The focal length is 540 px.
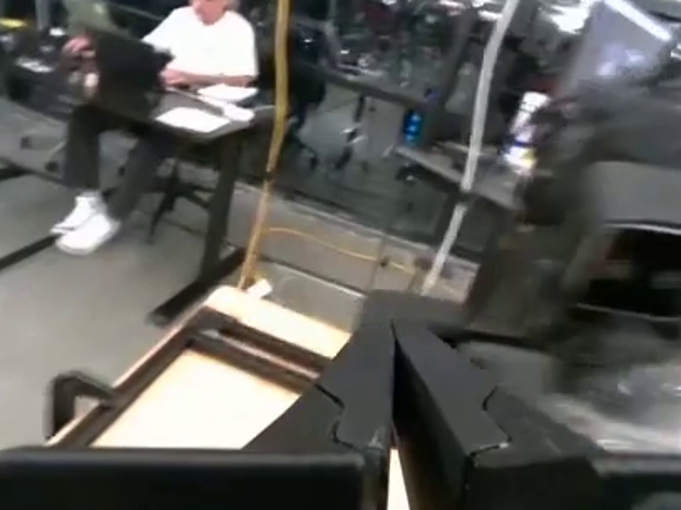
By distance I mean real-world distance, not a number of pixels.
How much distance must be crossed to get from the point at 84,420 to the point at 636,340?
0.549 meters

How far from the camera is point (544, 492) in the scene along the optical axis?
4.0 cm

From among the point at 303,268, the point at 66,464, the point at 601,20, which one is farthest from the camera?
the point at 303,268

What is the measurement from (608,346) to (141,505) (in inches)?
8.21

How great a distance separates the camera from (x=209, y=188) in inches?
119.36

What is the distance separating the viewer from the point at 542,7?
2.966 m

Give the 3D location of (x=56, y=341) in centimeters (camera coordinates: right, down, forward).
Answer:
(-104.2, 31.8, 198.0)

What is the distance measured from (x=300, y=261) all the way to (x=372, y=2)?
1.630 metres

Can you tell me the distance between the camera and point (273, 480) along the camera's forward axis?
0.035 m

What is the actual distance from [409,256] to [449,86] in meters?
1.822

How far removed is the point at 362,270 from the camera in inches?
118.22

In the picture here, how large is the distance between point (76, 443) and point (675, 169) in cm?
57.1

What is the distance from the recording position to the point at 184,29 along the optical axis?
2377 millimetres

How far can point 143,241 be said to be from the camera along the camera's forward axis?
277.4cm

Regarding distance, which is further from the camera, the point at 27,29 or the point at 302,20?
the point at 302,20

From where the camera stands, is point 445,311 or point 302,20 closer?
point 445,311

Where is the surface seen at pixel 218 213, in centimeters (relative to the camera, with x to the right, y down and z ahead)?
(-53.7, -18.5, 238.3)

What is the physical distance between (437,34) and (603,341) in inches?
130.26

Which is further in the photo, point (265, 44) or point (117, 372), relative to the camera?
point (265, 44)

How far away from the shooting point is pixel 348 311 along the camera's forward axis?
257.8cm

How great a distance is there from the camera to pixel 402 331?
9.6 cm

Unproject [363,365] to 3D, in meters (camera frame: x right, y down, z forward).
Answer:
(0.004, 0.017, 0.082)

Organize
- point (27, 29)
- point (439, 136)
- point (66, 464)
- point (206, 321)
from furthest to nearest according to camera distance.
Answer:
1. point (27, 29)
2. point (439, 136)
3. point (206, 321)
4. point (66, 464)
